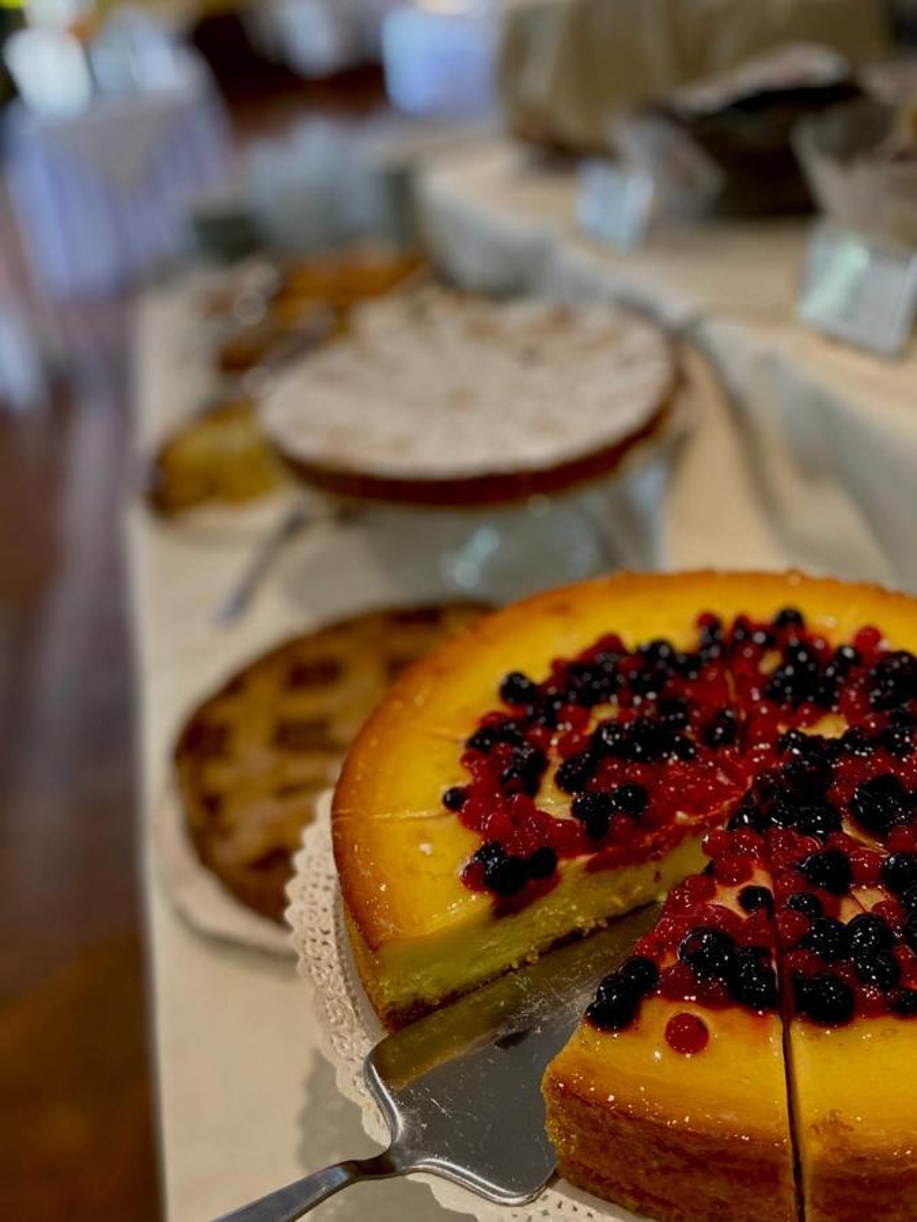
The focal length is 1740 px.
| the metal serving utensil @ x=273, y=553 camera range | 139 cm |
